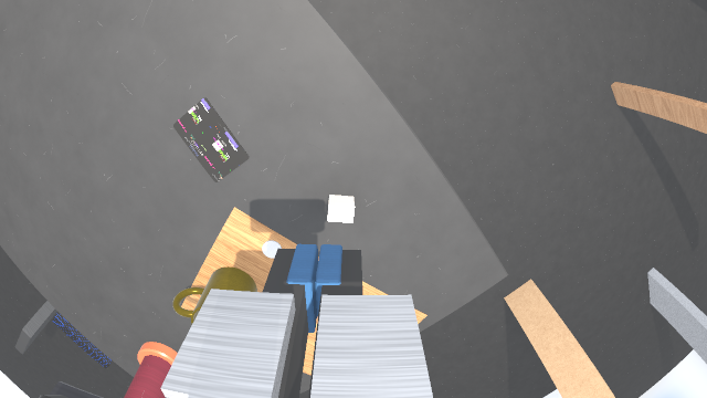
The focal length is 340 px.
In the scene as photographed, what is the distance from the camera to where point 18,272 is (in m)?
1.503

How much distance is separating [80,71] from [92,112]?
57 mm

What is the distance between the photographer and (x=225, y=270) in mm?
416

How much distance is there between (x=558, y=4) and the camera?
1.104 meters

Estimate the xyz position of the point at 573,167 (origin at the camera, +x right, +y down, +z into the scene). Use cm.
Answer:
(104.8, -15.0, 139.5)

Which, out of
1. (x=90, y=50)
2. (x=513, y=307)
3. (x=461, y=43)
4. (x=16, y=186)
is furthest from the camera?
(x=513, y=307)

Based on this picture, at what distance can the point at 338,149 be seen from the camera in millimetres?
372

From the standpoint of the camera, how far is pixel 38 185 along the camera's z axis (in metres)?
0.363

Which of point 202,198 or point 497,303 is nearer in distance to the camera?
point 202,198

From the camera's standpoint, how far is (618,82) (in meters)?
1.208

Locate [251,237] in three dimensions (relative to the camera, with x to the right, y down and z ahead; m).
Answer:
(-0.126, 0.047, 0.408)

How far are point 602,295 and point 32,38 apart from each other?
8.716 ft

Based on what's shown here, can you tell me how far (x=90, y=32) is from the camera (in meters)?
0.294

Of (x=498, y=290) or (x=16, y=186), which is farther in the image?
(x=498, y=290)

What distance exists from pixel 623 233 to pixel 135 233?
2222 millimetres

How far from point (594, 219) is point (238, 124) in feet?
6.039

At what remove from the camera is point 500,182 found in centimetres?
140.8
